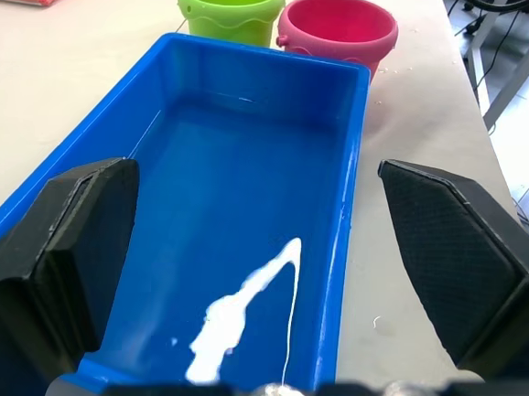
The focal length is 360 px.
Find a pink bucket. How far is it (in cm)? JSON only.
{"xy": [345, 28], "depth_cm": 39.0}
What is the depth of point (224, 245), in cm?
26.5
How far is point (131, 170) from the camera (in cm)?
9.4
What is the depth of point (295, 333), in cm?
21.8
